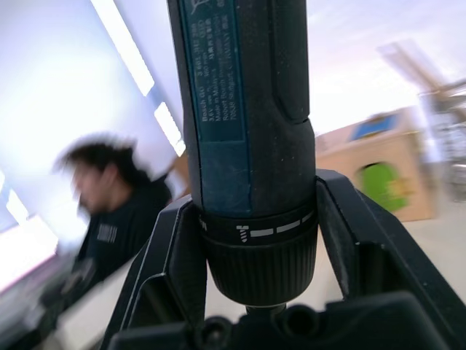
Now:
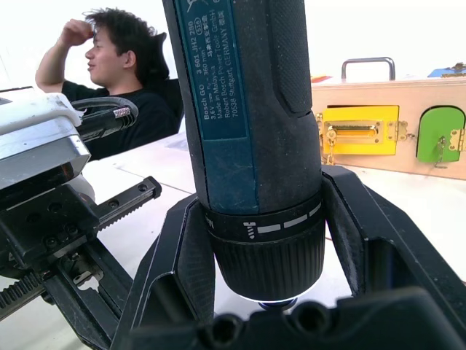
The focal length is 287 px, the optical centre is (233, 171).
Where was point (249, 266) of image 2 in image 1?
on the gripper
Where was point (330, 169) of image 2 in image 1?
on the gripper
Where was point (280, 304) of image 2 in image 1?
on the gripper
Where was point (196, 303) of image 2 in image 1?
on the gripper
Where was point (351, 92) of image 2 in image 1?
hidden
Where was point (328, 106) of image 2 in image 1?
hidden
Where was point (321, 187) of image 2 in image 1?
on the gripper
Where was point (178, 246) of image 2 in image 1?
on the gripper
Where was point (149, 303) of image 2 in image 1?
on the gripper
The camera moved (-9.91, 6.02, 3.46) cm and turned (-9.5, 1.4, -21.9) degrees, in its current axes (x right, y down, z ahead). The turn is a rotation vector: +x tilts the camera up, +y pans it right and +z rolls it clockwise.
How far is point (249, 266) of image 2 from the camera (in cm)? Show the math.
Match in image 1: it moves with the camera, so can't triangulate
Depth by eye ≈ 8.1 cm
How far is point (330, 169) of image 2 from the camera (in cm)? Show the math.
Match in image 1: it moves with the camera, so can't triangulate
Depth by eye ≈ 8.7 cm
